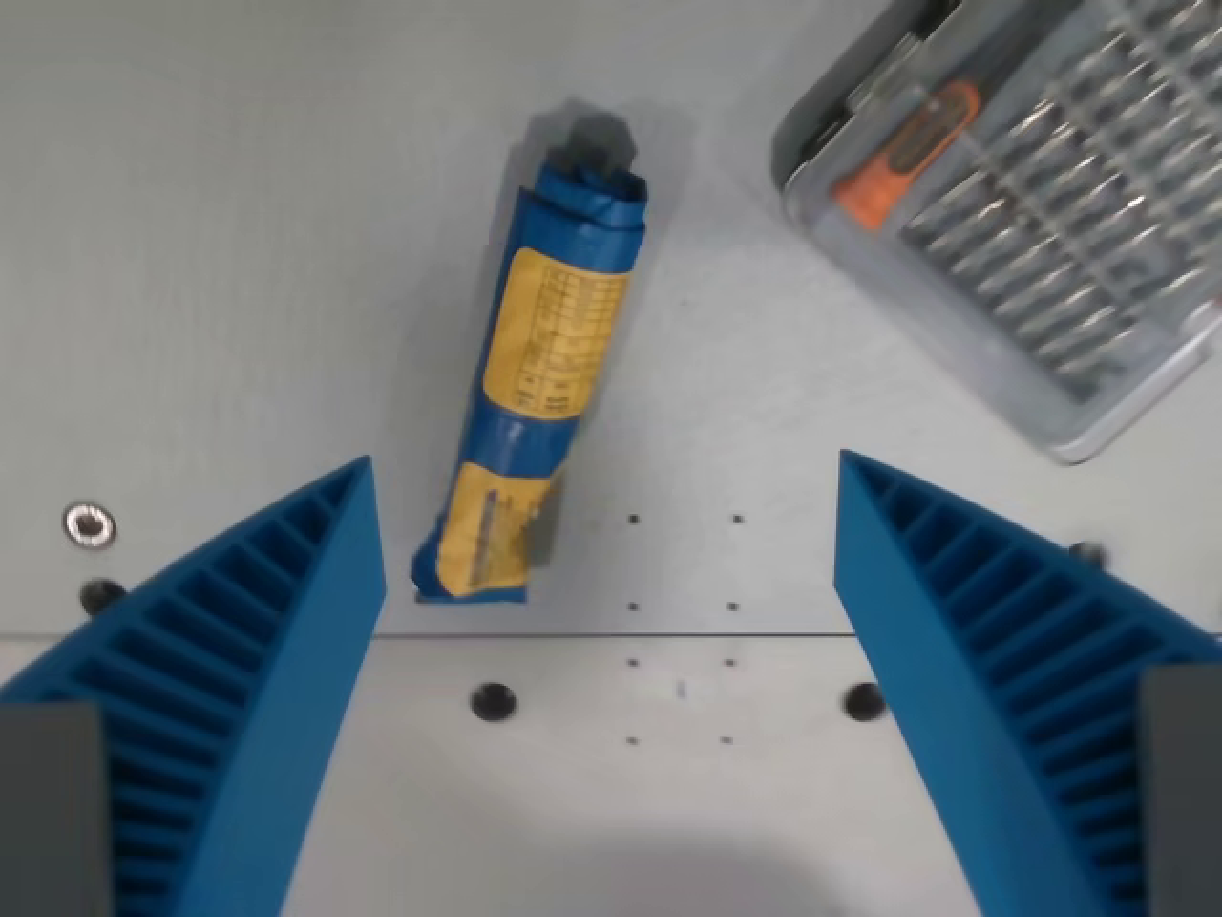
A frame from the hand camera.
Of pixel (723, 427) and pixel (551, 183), pixel (723, 427) is lower.
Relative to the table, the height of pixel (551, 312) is three centimetres.
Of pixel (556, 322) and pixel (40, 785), pixel (556, 322) is lower.
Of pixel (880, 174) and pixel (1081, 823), pixel (1081, 823) is higher.
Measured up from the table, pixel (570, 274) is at three centimetres.
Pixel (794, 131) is zero centimetres above the table.
